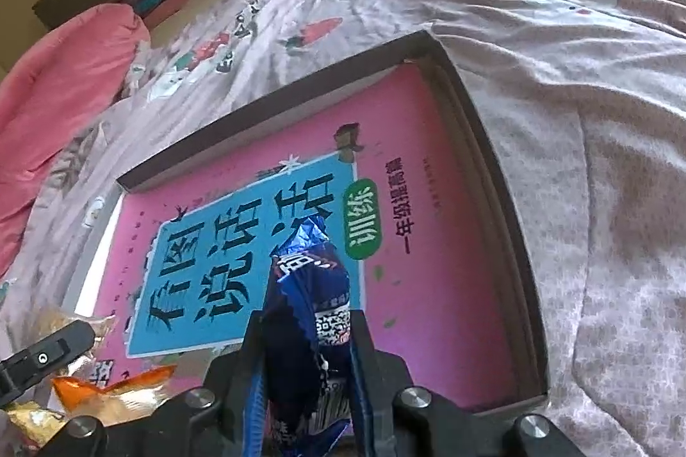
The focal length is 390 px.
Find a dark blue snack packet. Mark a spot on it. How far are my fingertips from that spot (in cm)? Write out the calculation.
Where the fingertips would meet: pixel (313, 329), depth ≈ 12.9 cm
Dark blue snack packet: pixel (305, 315), depth ≈ 9.1 cm
Forward = object depth - fingertip depth = 9.1 - 12.9 = -3.8 cm
Right of the fingertips ≈ -0.2 cm
Down from the fingertips ≈ -1.4 cm
Total distance = √(forward² + right² + down²) = √((-3.8)² + (-0.2)² + (-1.4)²) = 4.1 cm
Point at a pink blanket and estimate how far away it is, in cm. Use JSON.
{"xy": [70, 75], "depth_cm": 73.7}
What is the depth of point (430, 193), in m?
0.184
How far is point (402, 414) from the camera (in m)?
0.071
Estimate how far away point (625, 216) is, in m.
0.129
